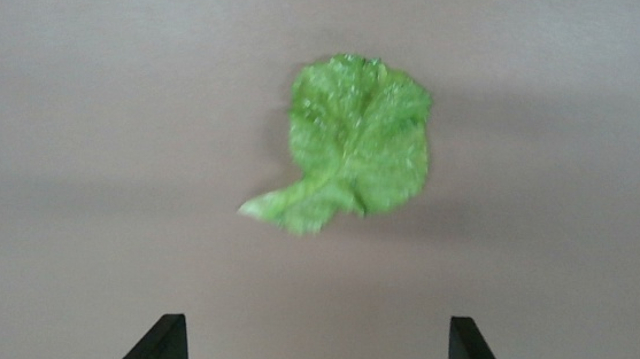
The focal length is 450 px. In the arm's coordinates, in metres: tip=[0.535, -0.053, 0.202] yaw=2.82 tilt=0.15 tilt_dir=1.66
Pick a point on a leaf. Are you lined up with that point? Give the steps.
Leaf: pixel (359, 111)
Where the gripper would land: (317, 196)
Error right in the picture ≈ 0.034 m
Error up in the picture ≈ 0.067 m
Picture right, in the arm's axes = (cos(yaw), sin(yaw)) = (cos(2.82), sin(2.82)) = (-0.949, 0.316)
Picture up, in the arm's axes = (-sin(yaw), cos(yaw)) = (-0.316, -0.949)
Move = error right × picture right + error up × picture up = 0.034 × (-0.949, 0.316) + 0.067 × (-0.316, -0.949) = (-0.053, -0.053) m
New position = tip + move = (0.535, -0.053) + (-0.053, -0.053) = (0.482, -0.106) m
Length of the move = √((-0.053)² + (-0.053)²) = 0.075 m
Lined up (within 0.02 m)? 0.075 ≥ 0.02, so no
